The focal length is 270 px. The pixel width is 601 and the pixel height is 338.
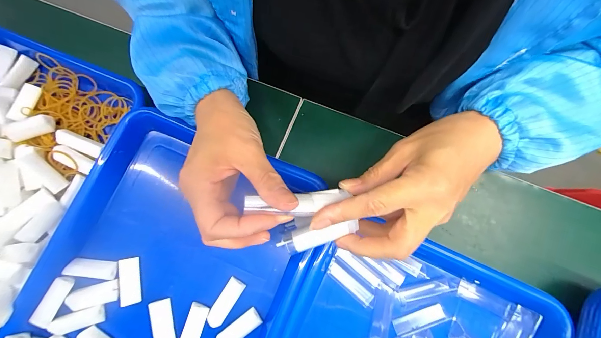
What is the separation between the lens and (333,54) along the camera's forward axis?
215mm

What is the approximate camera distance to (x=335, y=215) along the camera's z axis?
0.650ft

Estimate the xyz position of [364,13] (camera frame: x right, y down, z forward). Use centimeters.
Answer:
(4.2, -10.2, 17.6)

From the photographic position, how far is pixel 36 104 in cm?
31.2

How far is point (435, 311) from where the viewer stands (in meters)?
0.271

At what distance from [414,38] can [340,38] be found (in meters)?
0.054

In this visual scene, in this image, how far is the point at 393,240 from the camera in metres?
0.192

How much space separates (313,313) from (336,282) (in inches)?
1.56

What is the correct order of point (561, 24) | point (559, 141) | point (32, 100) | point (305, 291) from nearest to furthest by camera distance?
point (561, 24)
point (559, 141)
point (305, 291)
point (32, 100)

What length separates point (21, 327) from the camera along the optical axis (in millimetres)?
260

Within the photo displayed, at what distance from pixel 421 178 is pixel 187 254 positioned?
9.82 inches

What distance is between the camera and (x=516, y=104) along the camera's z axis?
8.08 inches

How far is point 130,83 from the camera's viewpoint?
1.003 ft

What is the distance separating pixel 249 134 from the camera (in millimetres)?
217

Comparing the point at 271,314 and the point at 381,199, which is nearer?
the point at 381,199

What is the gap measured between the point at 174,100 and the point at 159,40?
0.168ft

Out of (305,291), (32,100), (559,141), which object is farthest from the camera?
(32,100)

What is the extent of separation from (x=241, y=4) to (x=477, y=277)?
0.335 m

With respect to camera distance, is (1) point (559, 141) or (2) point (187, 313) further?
(2) point (187, 313)

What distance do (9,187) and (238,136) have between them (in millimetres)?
273

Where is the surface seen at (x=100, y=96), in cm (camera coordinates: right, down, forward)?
(-24.7, -8.9, 33.0)

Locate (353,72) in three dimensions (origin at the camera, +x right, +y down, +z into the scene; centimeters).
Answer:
(4.3, -8.0, 22.1)

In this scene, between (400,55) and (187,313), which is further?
(187,313)
